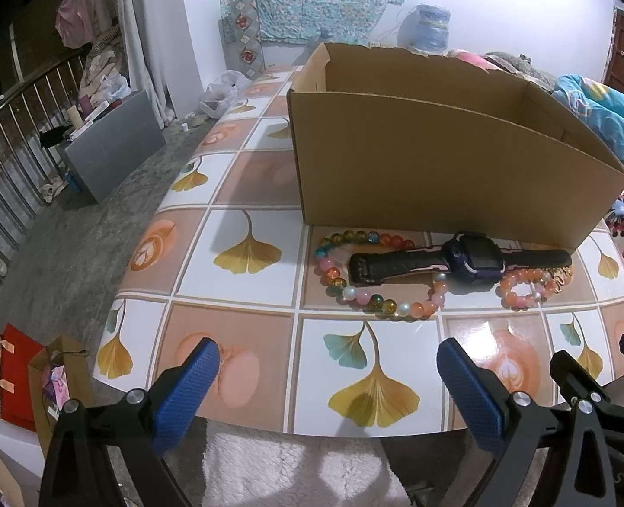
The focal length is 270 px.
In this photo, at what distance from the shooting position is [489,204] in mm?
167

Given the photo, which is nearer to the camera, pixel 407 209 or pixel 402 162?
pixel 402 162

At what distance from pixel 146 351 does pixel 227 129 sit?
30.8 cm

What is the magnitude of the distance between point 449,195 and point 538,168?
0.241ft

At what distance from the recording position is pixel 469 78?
0.248 metres

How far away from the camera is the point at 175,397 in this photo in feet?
0.222

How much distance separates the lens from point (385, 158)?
0.507 ft

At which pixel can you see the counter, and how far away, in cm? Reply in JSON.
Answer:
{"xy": [256, 220], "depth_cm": 22.5}

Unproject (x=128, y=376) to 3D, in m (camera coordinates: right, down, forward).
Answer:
(-0.135, 0.086, 0.144)

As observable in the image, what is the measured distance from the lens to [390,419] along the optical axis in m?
0.126

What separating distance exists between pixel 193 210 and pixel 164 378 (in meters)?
0.196

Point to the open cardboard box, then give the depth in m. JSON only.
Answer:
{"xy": [437, 181], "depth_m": 0.161}

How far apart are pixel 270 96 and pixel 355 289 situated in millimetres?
412

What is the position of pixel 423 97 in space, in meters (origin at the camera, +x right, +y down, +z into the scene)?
(0.144, -0.210, 0.288)

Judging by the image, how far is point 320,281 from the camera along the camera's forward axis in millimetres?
185

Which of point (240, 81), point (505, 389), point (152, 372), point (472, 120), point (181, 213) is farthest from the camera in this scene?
point (240, 81)

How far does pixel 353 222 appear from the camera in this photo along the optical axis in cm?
20.6

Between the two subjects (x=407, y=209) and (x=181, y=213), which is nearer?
(x=407, y=209)

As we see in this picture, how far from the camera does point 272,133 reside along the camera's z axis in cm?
32.1

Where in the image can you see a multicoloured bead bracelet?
(368, 300)
